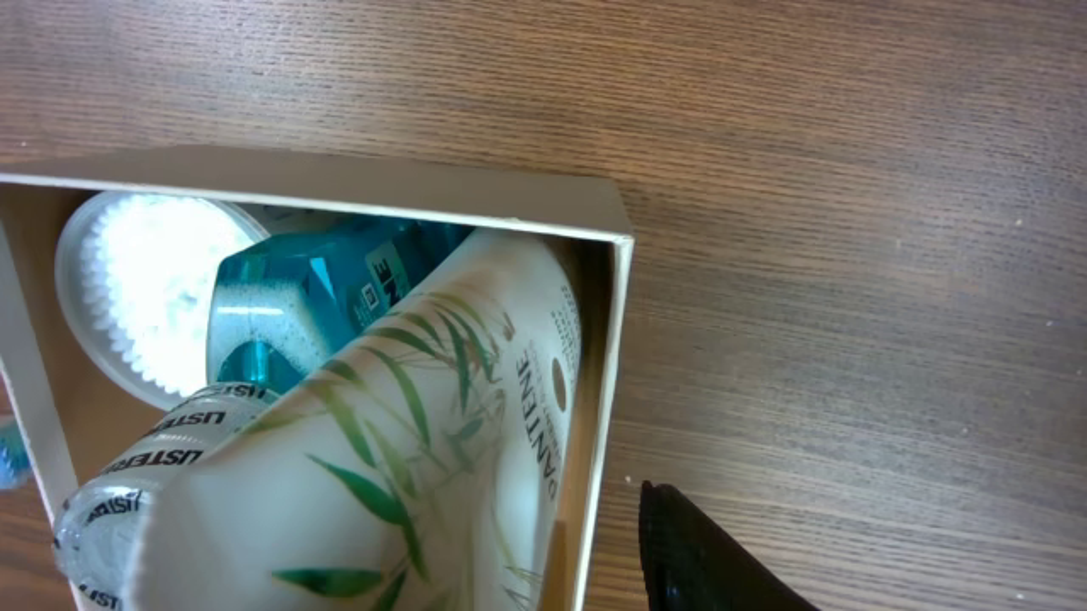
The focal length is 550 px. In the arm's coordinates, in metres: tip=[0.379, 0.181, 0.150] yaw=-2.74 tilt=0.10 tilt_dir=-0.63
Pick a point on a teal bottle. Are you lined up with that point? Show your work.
Teal bottle: at (308, 285)
Spot straight below the gripper: (537, 506)
Gap right in the image ≈ -0.060 m
Gap up in the image ≈ 0.023 m
Image right, in the arm's axes = (cos(yaw), sin(yaw)) = (cos(-2.74), sin(-2.74)) = (-0.920, -0.391)
Image up, in the arm's axes = (-sin(yaw), cos(yaw)) = (0.391, -0.920)
Move = gap right × image right + gap up × image up = -0.060 × (-0.920, -0.391) + 0.023 × (0.391, -0.920) = (0.064, 0.002) m
Goal = tip + move = (0.379, 0.181) + (0.064, 0.002) = (0.443, 0.183) m
Distance to move = √(0.064² + 0.002²) = 0.064 m
Lined up (within 0.02 m)? 0.064 ≥ 0.02, so no
